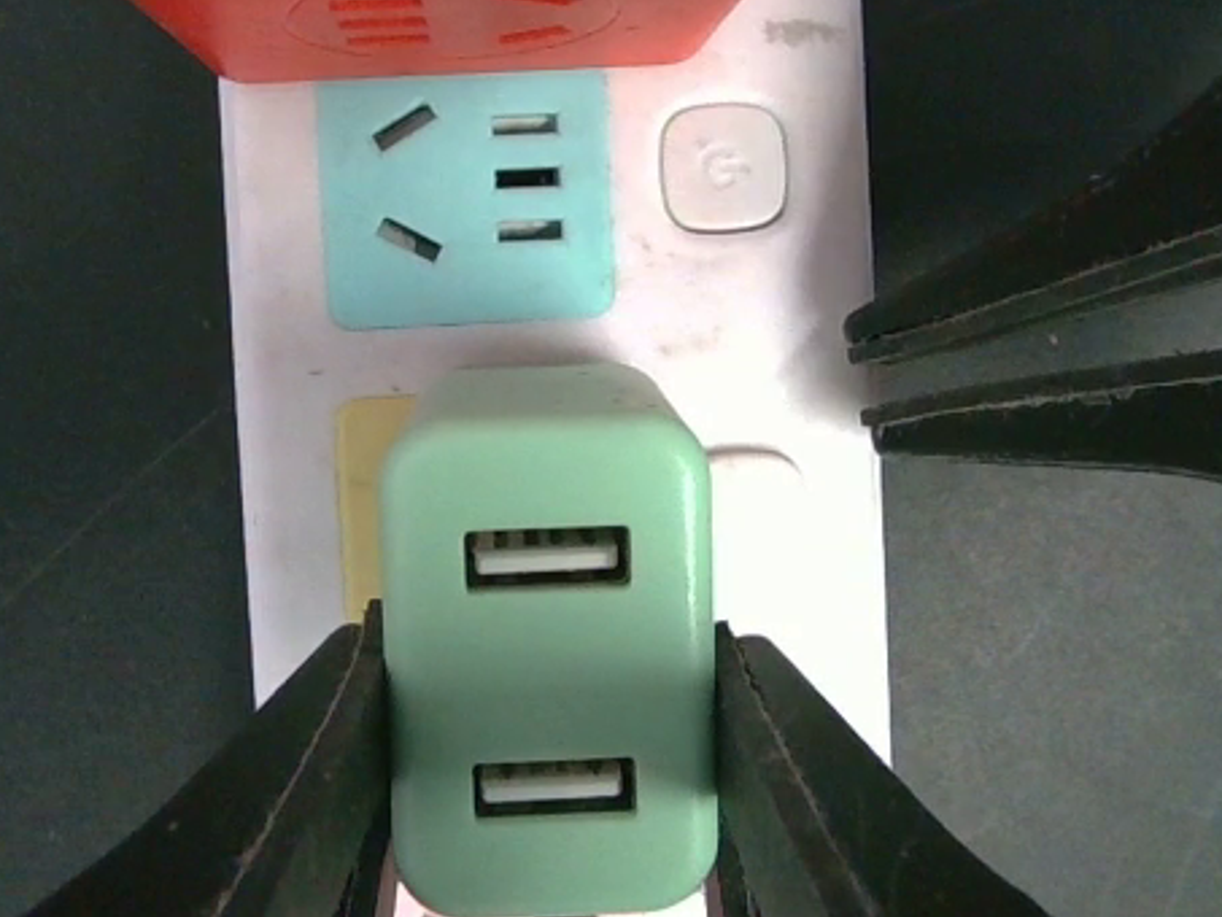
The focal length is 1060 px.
lens-to-socket near (465, 190) distance:
124 millimetres
breadth of the socket near (465, 190):
34 millimetres
